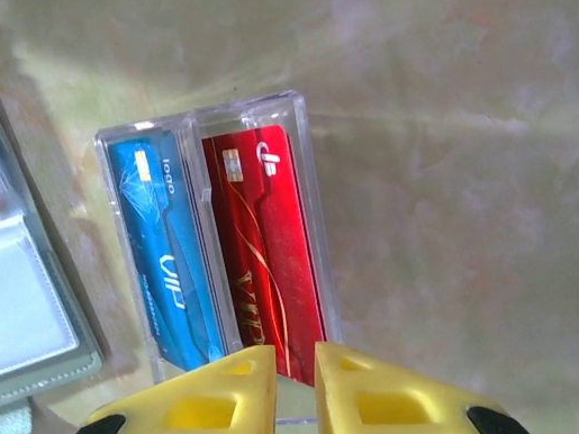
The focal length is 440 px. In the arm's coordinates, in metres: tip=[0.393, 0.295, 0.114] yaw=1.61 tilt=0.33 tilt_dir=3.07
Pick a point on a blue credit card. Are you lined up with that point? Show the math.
Blue credit card: pixel (153, 187)
Spot straight below the gripper: (289, 294)
Error right in the picture ≈ -0.047 m
Error up in the picture ≈ 0.033 m
Picture right, in the arm's axes = (cos(yaw), sin(yaw)) = (cos(1.61), sin(1.61)) = (-0.039, 0.999)
Picture up, in the arm's axes = (-sin(yaw), cos(yaw)) = (-0.999, -0.039)
Move = error right * picture right + error up * picture up = -0.047 * (-0.039, 0.999) + 0.033 * (-0.999, -0.039) = (-0.031, -0.048) m
New position = tip + move = (0.393, 0.295) + (-0.031, -0.048) = (0.362, 0.247) m
Distance to move = sqrt((-0.031)^2 + (-0.048)^2) = 0.057 m
Lined up (within 0.02 m)? 0.057 >= 0.02, so no
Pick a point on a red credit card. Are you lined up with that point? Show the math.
Red credit card: pixel (251, 164)
Spot straight below the gripper: (289, 294)
Error right in the picture ≈ -0.010 m
Error up in the picture ≈ 0.040 m
Picture right, in the arm's axes = (cos(yaw), sin(yaw)) = (cos(1.61), sin(1.61)) = (-0.039, 0.999)
Picture up, in the arm's axes = (-sin(yaw), cos(yaw)) = (-0.999, -0.039)
Move = error right * picture right + error up * picture up = -0.010 * (-0.039, 0.999) + 0.040 * (-0.999, -0.039) = (-0.040, -0.012) m
New position = tip + move = (0.393, 0.295) + (-0.040, -0.012) = (0.353, 0.283) m
Distance to move = sqrt((-0.040)^2 + (-0.012)^2) = 0.042 m
Lined up (within 0.02 m)? 0.042 >= 0.02, so no
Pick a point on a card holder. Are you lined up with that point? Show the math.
Card holder: pixel (10, 337)
Spot straight below the gripper: (289, 294)
Error right in the picture ≈ -0.120 m
Error up in the picture ≈ -0.032 m
Picture right, in the arm's axes = (cos(yaw), sin(yaw)) = (cos(1.61), sin(1.61)) = (-0.039, 0.999)
Picture up, in the arm's axes = (-sin(yaw), cos(yaw)) = (-0.999, -0.039)
Move = error right * picture right + error up * picture up = -0.120 * (-0.039, 0.999) + (-0.032) * (-0.999, -0.039) = (0.037, -0.119) m
New position = tip + move = (0.393, 0.295) + (0.037, -0.119) = (0.430, 0.176) m
Distance to move = sqrt(0.037^2 + (-0.119)^2) = 0.125 m
Lined up (within 0.02 m)? 0.125 >= 0.02, so no
